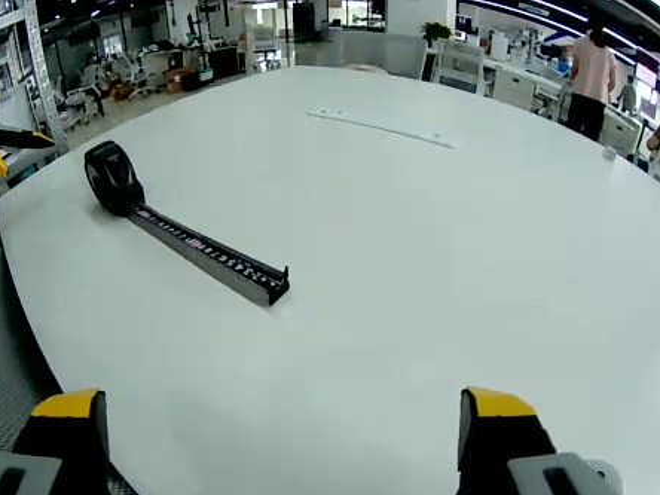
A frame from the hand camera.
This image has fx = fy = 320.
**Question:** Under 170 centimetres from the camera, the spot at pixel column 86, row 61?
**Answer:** No

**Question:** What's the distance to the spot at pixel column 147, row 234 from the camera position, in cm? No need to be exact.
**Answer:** 30 centimetres

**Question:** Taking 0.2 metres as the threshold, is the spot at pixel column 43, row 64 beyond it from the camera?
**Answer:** Yes

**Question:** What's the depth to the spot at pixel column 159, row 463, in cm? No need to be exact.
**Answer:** 14 centimetres

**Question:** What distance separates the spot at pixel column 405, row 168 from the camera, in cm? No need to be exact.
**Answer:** 42 centimetres

